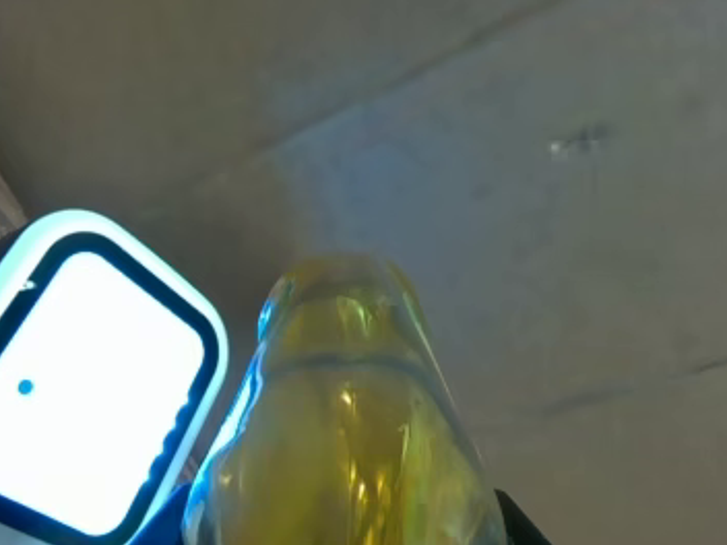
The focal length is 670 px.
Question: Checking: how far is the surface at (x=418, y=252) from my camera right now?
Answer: 10.1 inches.

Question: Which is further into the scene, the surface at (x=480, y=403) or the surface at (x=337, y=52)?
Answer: The surface at (x=480, y=403).

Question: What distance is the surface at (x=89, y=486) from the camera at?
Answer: 7.6 inches.

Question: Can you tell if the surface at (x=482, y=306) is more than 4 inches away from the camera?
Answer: Yes.

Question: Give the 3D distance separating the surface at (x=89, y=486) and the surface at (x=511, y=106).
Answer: 7.0 inches.

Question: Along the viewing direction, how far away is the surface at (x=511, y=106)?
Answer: 8.9 inches.

